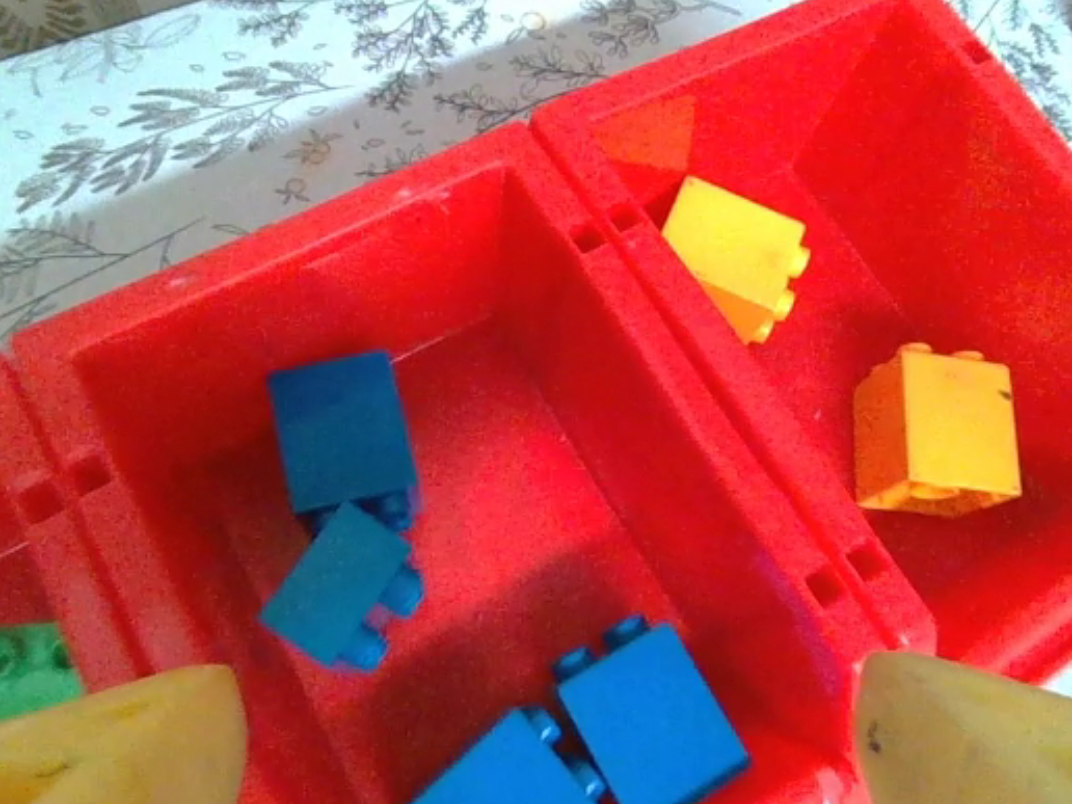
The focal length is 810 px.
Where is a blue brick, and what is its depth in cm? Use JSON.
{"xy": [663, 744], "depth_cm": 18.6}
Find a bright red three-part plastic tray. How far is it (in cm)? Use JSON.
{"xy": [622, 460], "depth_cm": 21.1}
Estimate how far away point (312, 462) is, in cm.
20.0
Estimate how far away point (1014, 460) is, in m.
0.220
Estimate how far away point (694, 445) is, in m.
0.169
